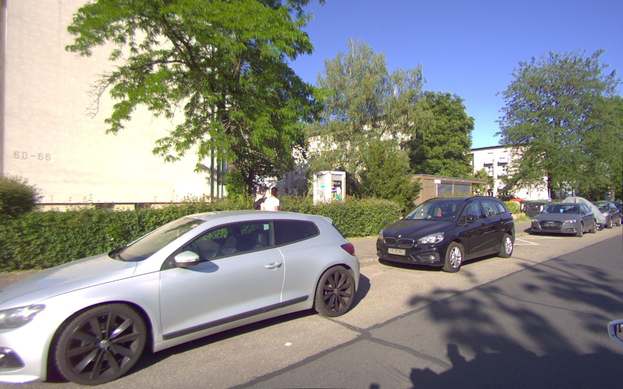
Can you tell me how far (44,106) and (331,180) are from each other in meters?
12.9

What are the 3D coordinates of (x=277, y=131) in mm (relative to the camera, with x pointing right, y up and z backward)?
(-1479, 2549, -13012)

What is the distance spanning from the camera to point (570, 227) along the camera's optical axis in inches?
528

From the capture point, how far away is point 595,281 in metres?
5.86

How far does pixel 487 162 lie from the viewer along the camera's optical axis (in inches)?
2859

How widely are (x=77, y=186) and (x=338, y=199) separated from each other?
39.6 ft

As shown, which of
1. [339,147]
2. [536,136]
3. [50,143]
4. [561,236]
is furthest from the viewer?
[536,136]

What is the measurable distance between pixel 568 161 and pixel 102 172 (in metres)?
42.5

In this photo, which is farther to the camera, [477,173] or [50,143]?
[477,173]

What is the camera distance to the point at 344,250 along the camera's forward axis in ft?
14.6

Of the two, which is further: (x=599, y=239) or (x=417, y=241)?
(x=599, y=239)

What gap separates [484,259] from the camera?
8.25 meters

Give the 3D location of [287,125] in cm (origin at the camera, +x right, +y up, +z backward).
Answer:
(-98, 253, -1176)

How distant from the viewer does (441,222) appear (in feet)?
23.1

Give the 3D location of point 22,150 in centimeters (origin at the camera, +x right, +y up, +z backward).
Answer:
(-1230, 189, -1348)

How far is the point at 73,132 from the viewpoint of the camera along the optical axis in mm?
14561

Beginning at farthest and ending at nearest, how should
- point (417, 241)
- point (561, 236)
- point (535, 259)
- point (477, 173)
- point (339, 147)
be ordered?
point (477, 173) → point (339, 147) → point (561, 236) → point (535, 259) → point (417, 241)

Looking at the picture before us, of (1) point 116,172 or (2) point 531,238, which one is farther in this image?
(1) point 116,172

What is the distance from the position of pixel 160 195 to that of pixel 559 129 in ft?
127

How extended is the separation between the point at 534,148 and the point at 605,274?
3620 cm

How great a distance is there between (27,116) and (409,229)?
53.2ft

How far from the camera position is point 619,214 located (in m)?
22.0

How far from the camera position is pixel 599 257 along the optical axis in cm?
822
